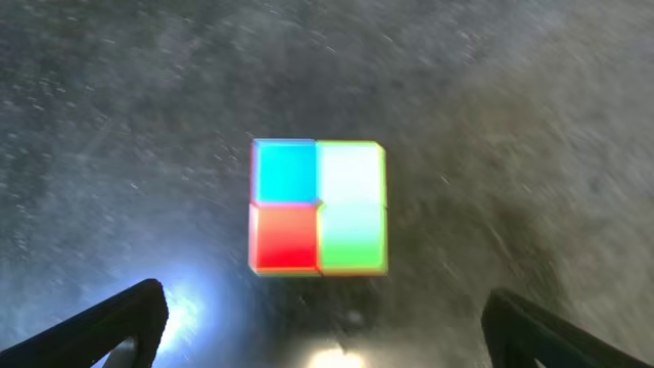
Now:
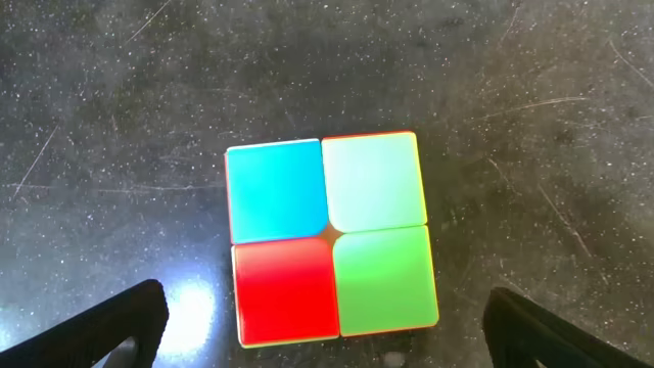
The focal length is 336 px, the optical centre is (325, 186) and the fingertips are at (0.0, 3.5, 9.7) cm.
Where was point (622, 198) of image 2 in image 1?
[534, 216]
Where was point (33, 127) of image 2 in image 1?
[97, 113]
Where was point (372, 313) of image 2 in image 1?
[342, 258]
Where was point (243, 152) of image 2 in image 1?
[267, 142]
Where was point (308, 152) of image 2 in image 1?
[308, 148]
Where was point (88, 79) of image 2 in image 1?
[144, 82]
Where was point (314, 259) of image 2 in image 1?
[306, 219]
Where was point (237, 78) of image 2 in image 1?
[258, 95]
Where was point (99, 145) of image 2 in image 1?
[147, 133]
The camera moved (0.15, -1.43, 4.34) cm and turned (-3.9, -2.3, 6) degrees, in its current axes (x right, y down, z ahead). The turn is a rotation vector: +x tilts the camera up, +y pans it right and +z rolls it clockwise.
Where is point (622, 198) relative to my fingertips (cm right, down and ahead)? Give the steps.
In image 1: (534, 216)
Lens distortion: small
With the camera's turn undone = (534, 216) rotated by (3.9, 2.3, -6) degrees = (554, 170)
Disparity in x = 554 - 622 = -68 px
Pixels from centre = 554 - 325 = 229 px
Depth = (focal length · move right - pixels from centre · move ahead) / disparity = (336 · 0.15 - 229 · 4.34) / (-68) = (50.4 - 993.86) / (-68) = -943.46 / (-68) = 13.9 cm
Right of the camera ≈ 12.5 cm
Down from the camera ≈ 0.5 cm
Offset = (right, down, depth) - fingertips = (12.5, 0.5, 13.9) - (0.0, 3.5, 9.7) = (12.5, -3.0, 4.2) cm
Between the fingers? no
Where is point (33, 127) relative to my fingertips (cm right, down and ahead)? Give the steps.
In image 1: (97, 113)
Lens distortion: small
With the camera's turn undone = (97, 113) rotated by (3.9, 2.3, -6) degrees = (106, 114)
Disparity in x = 106 - 33 = 73 px
Pixels from centre = 106 - 325 = -219 px
Depth = (focal length · move right - pixels from centre · move ahead) / disparity = (336 · 0.15 - (-219) · 4.34) / 73 = (50.4 - (-950.46)) / 73 = 1000.86 / 73 = 13.7 cm
Right of the camera = (x - centre x) · depth / focal length = (33 - 325) · 13.7 / 336 = -11.9 cm
Down from the camera = (y - centre y) · depth / focal length = (127 - 186) · 13.7 / 336 = -2.4 cm
Offset = (right, down, depth) - fingertips = (-11.9, -2.4, 13.7) - (0.0, 3.5, 9.7) = (-11.9, -5.9, 4.0) cm
Between the fingers? no
